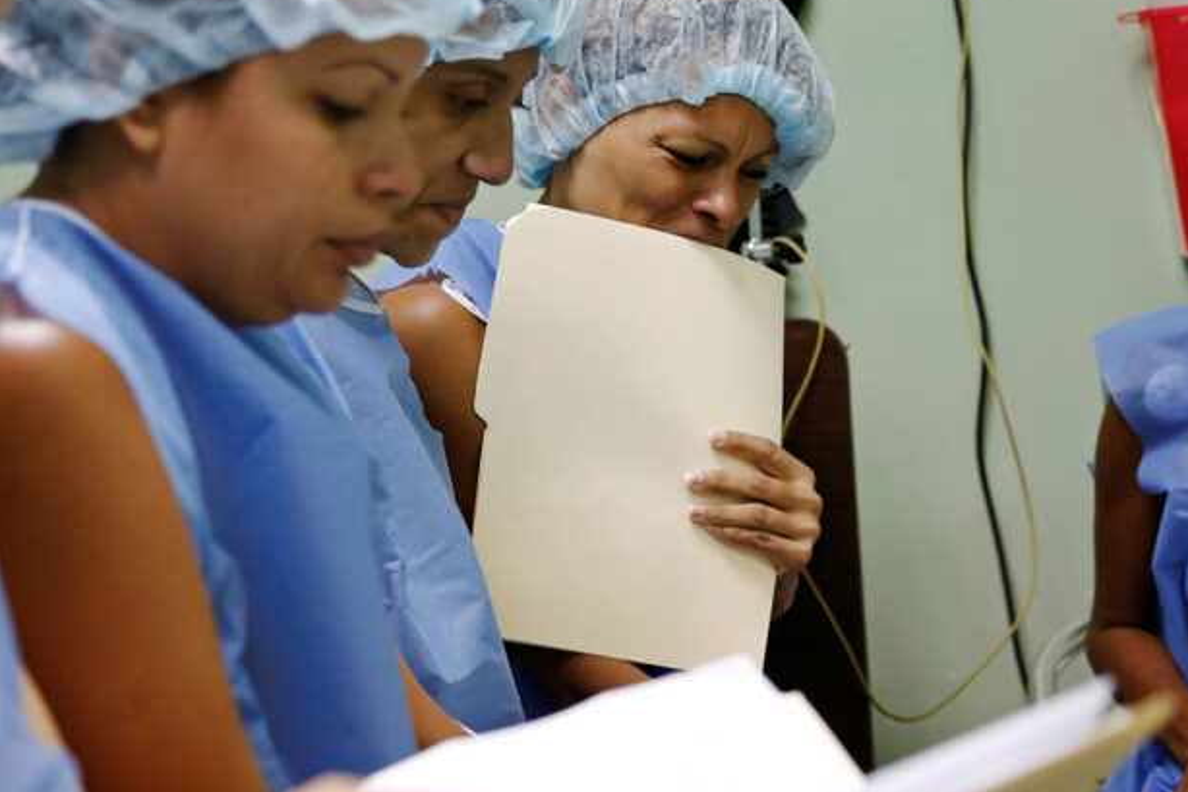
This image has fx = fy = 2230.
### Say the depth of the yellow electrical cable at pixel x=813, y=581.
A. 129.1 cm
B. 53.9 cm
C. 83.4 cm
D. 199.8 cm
D

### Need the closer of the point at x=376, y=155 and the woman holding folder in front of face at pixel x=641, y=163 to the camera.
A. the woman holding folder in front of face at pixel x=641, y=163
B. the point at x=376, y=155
B

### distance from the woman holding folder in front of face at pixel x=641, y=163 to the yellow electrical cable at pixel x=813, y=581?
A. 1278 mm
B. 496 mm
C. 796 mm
B

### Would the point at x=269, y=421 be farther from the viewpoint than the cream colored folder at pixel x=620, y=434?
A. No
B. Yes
A

